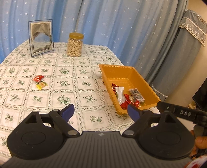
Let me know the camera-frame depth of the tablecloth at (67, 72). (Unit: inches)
The depth is 17.7 in.

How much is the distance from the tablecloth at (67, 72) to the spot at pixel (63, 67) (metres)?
approx 0.041 m

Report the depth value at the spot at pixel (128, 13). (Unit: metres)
Its depth is about 0.788 m.

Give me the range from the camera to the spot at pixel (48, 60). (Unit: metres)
Looks like 0.482 m.

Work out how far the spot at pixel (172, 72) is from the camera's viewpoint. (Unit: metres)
Roughly 1.012 m.

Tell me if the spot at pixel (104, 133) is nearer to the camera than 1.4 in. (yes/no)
no

